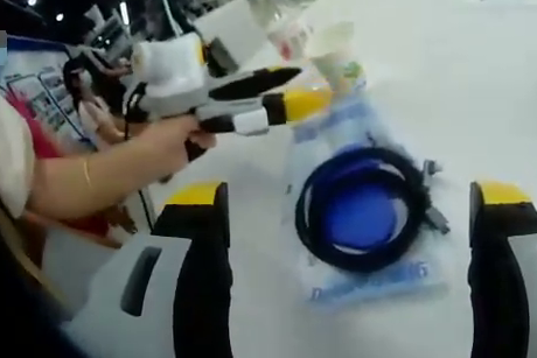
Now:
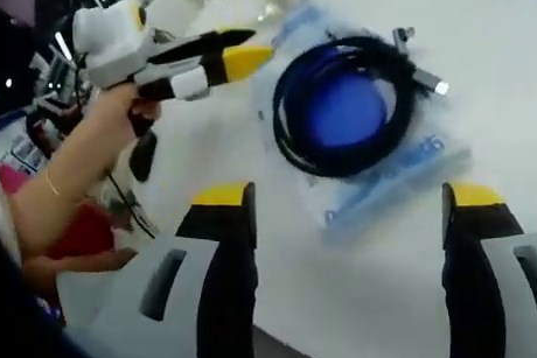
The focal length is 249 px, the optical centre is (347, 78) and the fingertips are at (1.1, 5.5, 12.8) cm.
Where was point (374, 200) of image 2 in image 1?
[357, 298]
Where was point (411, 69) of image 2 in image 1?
[427, 204]
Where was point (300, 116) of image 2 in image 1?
[321, 209]
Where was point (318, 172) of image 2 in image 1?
[319, 256]
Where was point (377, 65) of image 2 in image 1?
[401, 187]
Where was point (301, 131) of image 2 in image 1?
[318, 224]
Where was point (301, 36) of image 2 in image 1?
[345, 129]
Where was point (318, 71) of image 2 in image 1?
[348, 175]
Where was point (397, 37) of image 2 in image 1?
[426, 169]
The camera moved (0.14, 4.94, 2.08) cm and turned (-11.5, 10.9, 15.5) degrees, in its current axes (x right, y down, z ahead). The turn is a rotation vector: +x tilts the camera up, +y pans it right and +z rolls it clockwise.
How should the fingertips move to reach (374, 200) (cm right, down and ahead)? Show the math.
Same point in image 1: (357, 298)
Lens distortion: too large to triangulate
Depth by eye ≈ 12.8 cm
Right of the camera ≈ 1.5 cm
Down from the camera ≈ 6.9 cm
From the fingertips = (right, down, depth) - fingertips = (1.5, 6.9, 12.8) - (1.1, 5.5, 12.8) = (0.4, 1.4, 0.0) cm
Between the fingers? maybe
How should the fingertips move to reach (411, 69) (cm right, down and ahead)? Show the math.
Same point in image 1: (427, 204)
Lens distortion: too large to triangulate
Depth by eye ≈ 16.1 cm
Right of the camera ≈ 4.3 cm
Down from the camera ≈ -0.6 cm
From the fingertips = (right, down, depth) - fingertips = (4.3, -0.6, 16.1) - (1.1, 5.5, 12.8) = (3.2, -6.1, 3.3) cm
Between the fingers? no
